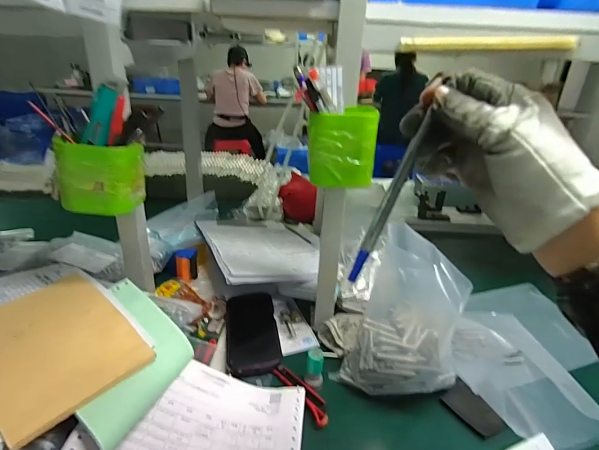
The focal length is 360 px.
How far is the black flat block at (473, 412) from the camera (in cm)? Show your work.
Edge pixels: (449, 388), (499, 433)
Physical size ≈ 8.6 cm
Size in the image = sqrt((499 - 449)^2 + (433 - 388)^2) = 67 px
Depth = focal length * physical size / size in the image = 360 * 8.6 / 67 = 46.2 cm
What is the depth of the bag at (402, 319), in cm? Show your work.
Edge pixels: (430, 241), (371, 395)
Physical size ≈ 21.2 cm
Size in the image = sqrt((430 - 371)^2 + (395 - 241)^2) = 165 px
Depth = focal length * physical size / size in the image = 360 * 21.2 / 165 = 46.3 cm
